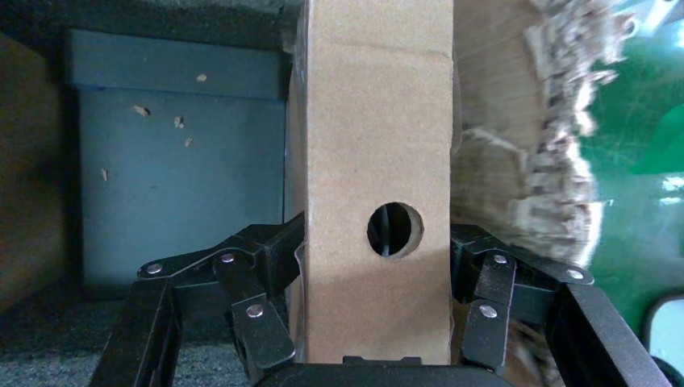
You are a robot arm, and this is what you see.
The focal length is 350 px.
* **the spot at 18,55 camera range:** 0.259 m
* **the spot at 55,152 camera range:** 0.288 m
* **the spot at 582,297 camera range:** 0.093 m
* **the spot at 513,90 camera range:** 0.139 m
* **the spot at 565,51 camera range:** 0.120 m
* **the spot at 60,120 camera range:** 0.286 m
